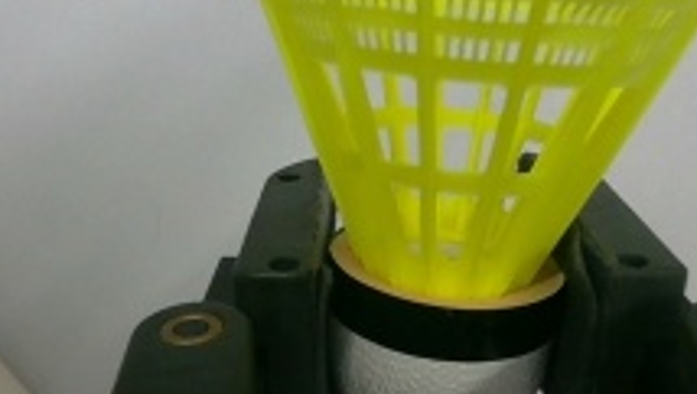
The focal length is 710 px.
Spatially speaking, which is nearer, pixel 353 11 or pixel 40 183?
pixel 353 11

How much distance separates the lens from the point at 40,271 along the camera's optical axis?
0.207 m

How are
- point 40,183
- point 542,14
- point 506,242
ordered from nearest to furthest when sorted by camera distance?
1. point 542,14
2. point 506,242
3. point 40,183

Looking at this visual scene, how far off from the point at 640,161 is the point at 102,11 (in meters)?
0.171

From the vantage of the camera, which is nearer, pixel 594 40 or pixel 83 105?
pixel 594 40

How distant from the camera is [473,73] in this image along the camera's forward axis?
0.065 m

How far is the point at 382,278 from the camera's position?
0.287 feet

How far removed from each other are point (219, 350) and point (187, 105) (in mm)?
155

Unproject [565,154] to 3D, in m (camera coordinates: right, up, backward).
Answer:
(0.023, 0.004, -0.073)

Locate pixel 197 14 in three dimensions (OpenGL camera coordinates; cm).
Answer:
(-4.6, 5.6, -22.3)

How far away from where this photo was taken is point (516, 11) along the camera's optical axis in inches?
2.40

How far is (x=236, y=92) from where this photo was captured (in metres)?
0.218

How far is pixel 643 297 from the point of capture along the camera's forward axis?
7.8 cm

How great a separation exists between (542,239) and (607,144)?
0.047ft

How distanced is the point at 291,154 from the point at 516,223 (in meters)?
0.140

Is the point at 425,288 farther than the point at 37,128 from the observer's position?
No

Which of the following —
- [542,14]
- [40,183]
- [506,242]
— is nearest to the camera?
[542,14]

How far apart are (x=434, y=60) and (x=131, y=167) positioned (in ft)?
0.542

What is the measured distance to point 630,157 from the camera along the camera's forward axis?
21.3 centimetres

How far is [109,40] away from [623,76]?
0.188 m

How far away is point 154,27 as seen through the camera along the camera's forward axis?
223 millimetres

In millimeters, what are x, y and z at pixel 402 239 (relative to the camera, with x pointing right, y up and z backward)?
(6, -5, -83)

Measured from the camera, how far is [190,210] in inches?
8.31
